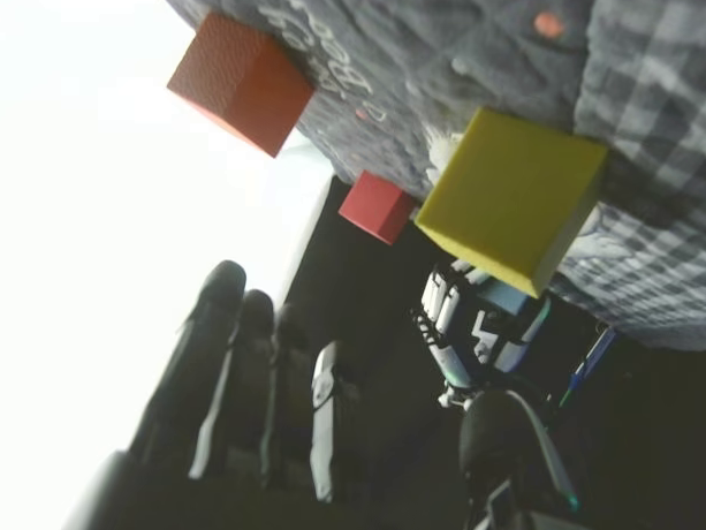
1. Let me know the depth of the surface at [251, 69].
Approximately 21.4 cm
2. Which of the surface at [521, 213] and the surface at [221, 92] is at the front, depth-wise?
The surface at [521, 213]
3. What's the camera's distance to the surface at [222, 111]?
Approximately 21.6 cm
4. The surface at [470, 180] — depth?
Approximately 14.8 cm
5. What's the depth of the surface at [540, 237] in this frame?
Approximately 13.5 cm
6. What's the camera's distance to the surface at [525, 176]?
Approximately 14.0 cm
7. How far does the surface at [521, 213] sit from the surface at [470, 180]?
Approximately 2.2 cm
